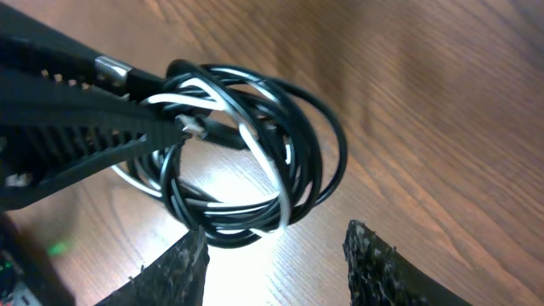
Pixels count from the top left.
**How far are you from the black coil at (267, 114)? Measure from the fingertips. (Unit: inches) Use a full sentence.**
The black coil at (267, 114) is located 2.0 inches from the end effector's fingertips.

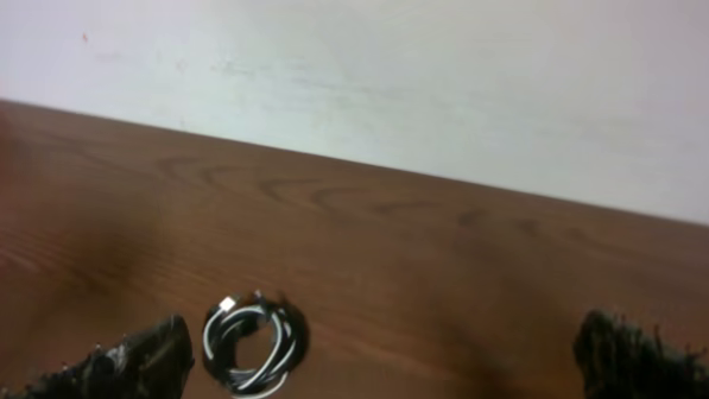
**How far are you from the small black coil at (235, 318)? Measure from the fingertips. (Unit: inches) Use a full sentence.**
The small black coil at (235, 318) is located 15.4 inches from the end effector's fingertips.

